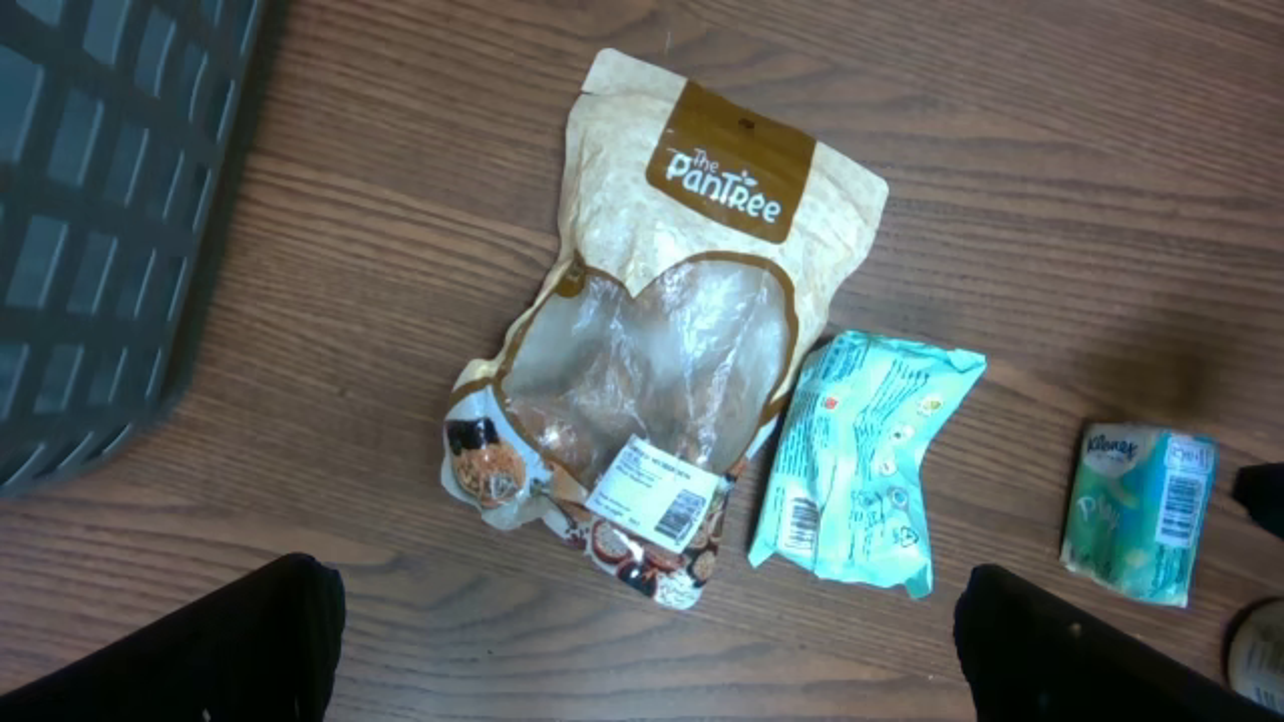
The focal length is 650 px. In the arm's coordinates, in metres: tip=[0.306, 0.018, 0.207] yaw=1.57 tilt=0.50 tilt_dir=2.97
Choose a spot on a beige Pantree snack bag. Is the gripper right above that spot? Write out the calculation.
Beige Pantree snack bag: at (608, 422)
Going straight down, the gripper lands at: (600, 458)
Offset right in the picture: about 0.004 m
Offset up in the picture: about 0.015 m
Picture right, in the arm's axes = (cos(yaw), sin(yaw)) = (cos(1.57), sin(1.57)) = (0.001, 1.000)
Picture up, in the arm's axes = (-sin(yaw), cos(yaw)) = (-1.000, 0.001)
Move = offset right * picture right + offset up * picture up = 0.004 * (0.001, 1.000) + 0.015 * (-1.000, 0.001) = (-0.015, 0.004) m
New position = tip + move = (0.306, 0.018) + (-0.015, 0.004) = (0.291, 0.022) m
Distance to move = sqrt((-0.015)^2 + 0.004^2) = 0.016 m
Lined up (within 0.02 m)? 0.016 < 0.02, so yes
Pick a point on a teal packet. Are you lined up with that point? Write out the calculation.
Teal packet: at (879, 392)
Going straight down, the gripper lands at: (600, 458)
Offset right in the picture: about 0.123 m
Offset up in the picture: about 0.029 m
Picture right, in the arm's axes = (cos(yaw), sin(yaw)) = (cos(1.57), sin(1.57)) = (0.001, 1.000)
Picture up, in the arm's axes = (-sin(yaw), cos(yaw)) = (-1.000, 0.001)
Move = offset right * picture right + offset up * picture up = 0.123 * (0.001, 1.000) + 0.029 * (-1.000, 0.001) = (-0.029, 0.123) m
New position = tip + move = (0.306, 0.018) + (-0.029, 0.123) = (0.277, 0.141) m
Distance to move = sqrt((-0.029)^2 + 0.123^2) = 0.126 m
Lined up (within 0.02 m)? 0.126 >= 0.02, so no
